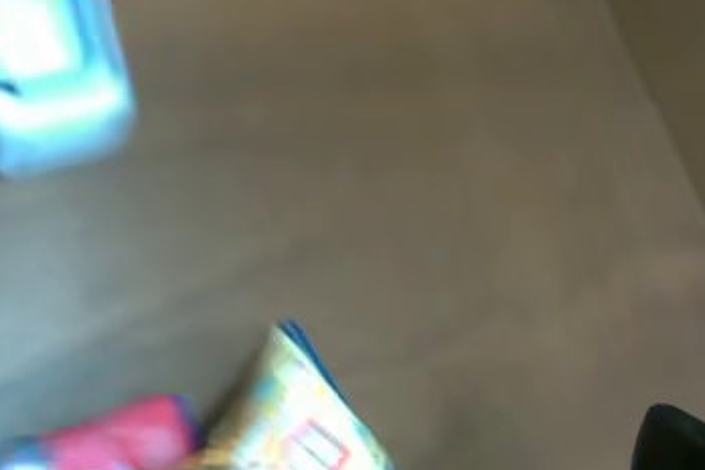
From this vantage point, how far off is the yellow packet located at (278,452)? ~0.398 metres
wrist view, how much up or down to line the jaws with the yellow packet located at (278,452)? down by 0.236 metres
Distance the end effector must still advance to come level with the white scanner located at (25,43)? ~0.317 metres
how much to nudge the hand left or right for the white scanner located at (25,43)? left by 0.147 metres
